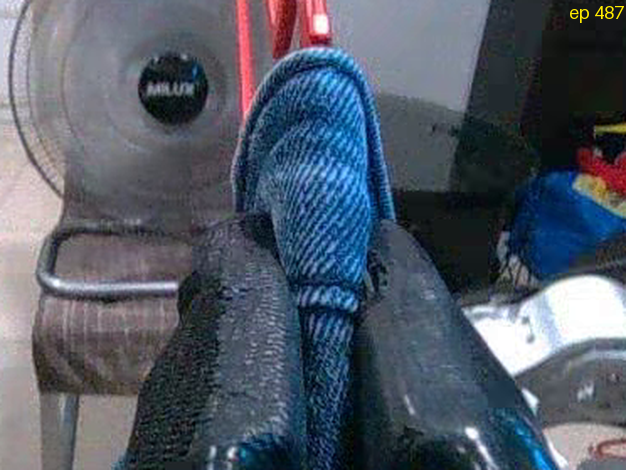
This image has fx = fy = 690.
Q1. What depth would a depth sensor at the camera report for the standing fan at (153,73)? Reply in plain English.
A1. The range from the camera to the standing fan at (153,73) is 884 millimetres.

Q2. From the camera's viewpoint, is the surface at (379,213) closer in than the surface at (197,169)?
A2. Yes

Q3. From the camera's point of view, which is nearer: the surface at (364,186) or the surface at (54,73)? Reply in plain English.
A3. Depth-wise, of the surface at (364,186) and the surface at (54,73), the nearer is the surface at (364,186).

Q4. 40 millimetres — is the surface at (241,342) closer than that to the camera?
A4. No

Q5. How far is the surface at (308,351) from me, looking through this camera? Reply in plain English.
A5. The camera sees the surface at (308,351) at a depth of 70 millimetres.

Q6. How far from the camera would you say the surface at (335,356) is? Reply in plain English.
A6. The camera is separated from the surface at (335,356) by 70 millimetres.

